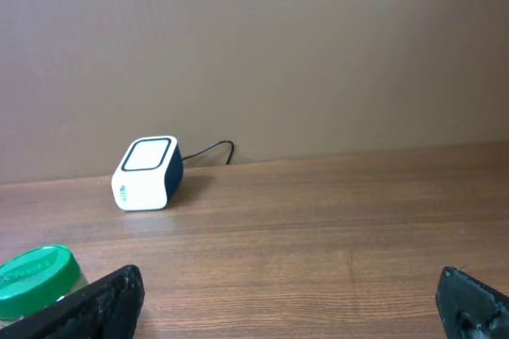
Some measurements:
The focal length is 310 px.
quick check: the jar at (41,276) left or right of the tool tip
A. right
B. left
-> B.
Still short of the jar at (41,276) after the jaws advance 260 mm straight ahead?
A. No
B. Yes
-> A.
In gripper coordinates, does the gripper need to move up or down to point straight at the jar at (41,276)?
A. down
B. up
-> A.
